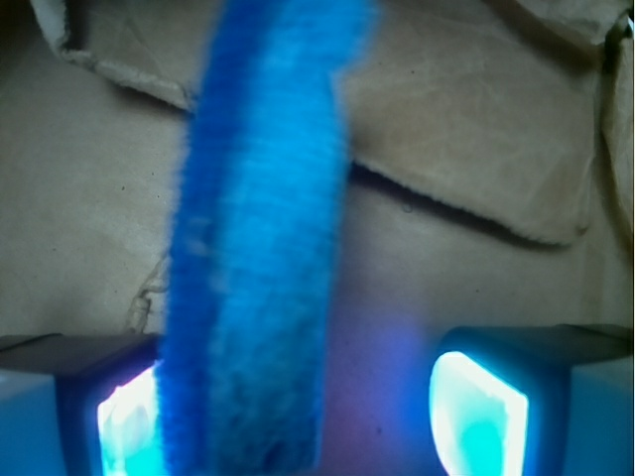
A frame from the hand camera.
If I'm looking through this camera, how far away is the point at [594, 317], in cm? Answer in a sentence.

The point at [594, 317] appears at a camera distance of 6.6 cm.

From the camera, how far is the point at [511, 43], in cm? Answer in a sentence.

The distance between the lens and the point at [511, 43] is 8.3 cm.

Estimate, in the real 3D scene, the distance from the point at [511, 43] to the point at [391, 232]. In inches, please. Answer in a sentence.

The estimated distance from the point at [391, 232] to the point at [511, 43] is 2.6 in.

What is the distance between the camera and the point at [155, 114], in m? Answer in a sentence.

The point at [155, 114] appears at a camera distance of 0.075 m.

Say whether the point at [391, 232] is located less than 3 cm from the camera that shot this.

nope

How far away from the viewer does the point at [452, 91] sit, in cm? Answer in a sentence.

The range from the camera to the point at [452, 91] is 7.9 cm.

